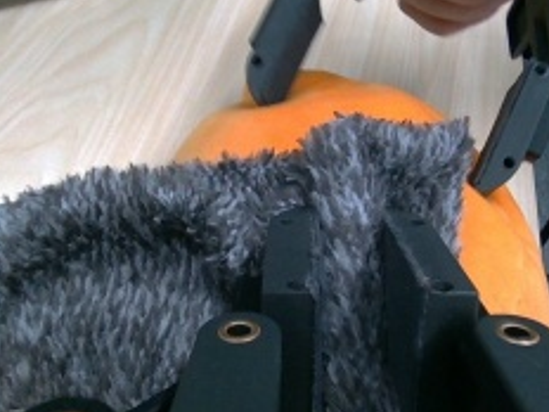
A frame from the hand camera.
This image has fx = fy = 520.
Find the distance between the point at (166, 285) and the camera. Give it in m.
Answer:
About 0.100 meters.
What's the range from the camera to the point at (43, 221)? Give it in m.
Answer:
About 0.099 meters.
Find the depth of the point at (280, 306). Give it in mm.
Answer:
About 75 millimeters.
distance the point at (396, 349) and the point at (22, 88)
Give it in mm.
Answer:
About 235 millimeters.
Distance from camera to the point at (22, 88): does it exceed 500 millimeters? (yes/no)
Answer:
No.
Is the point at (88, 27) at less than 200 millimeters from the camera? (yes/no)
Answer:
No.
